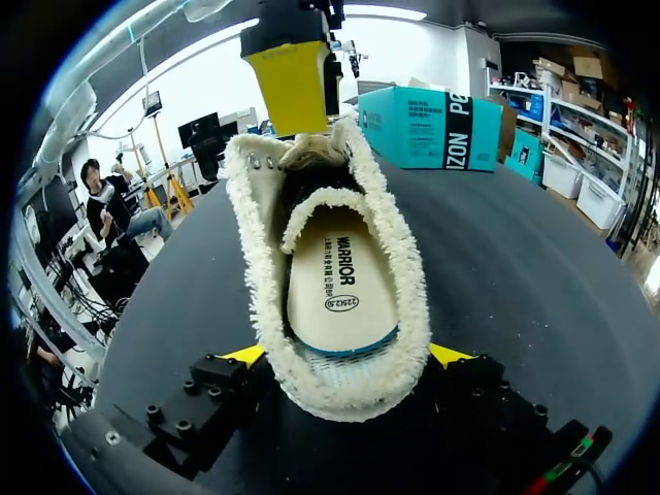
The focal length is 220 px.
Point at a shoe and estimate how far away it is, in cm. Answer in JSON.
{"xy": [330, 382], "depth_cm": 6.2}
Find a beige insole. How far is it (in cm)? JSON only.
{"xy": [340, 283], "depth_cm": 10.6}
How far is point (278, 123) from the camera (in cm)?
6.7
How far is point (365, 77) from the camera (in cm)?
211.0
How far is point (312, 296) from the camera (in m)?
0.099
